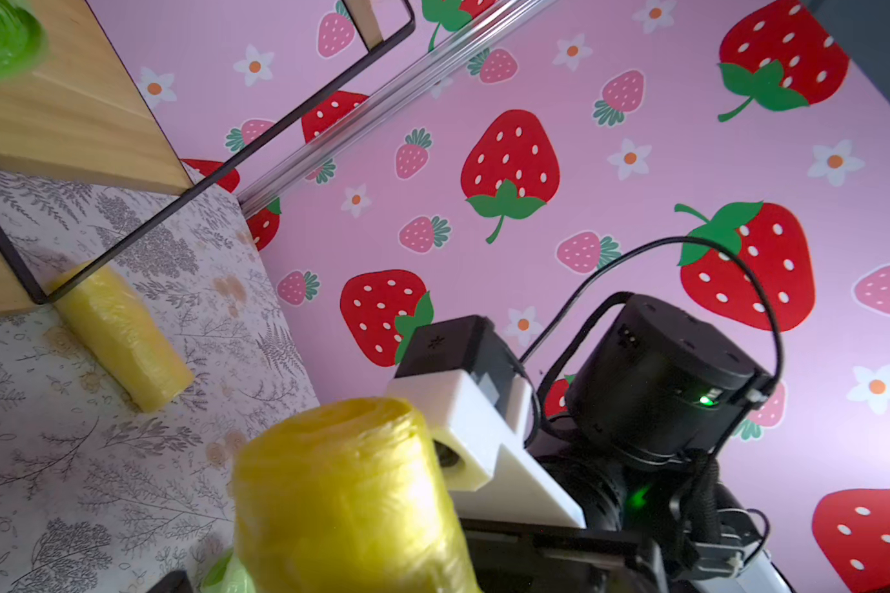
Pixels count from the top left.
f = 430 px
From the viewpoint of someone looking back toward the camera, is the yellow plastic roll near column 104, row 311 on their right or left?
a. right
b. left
a
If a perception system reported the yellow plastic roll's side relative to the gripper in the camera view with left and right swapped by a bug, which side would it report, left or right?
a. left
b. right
b
